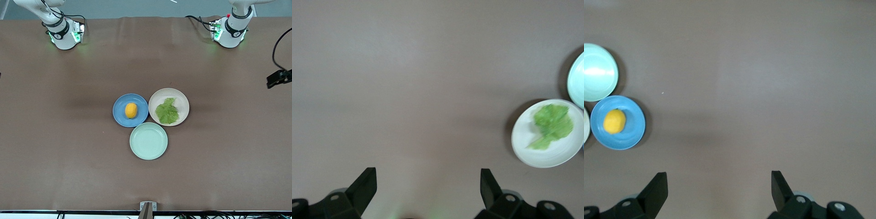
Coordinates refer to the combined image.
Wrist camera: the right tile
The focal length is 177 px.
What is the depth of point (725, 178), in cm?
67.5
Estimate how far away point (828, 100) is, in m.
0.634
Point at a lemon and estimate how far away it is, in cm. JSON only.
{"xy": [615, 121], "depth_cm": 59.4}
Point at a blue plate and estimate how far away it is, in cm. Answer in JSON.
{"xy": [632, 135], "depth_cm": 65.3}
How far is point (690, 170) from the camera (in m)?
0.674
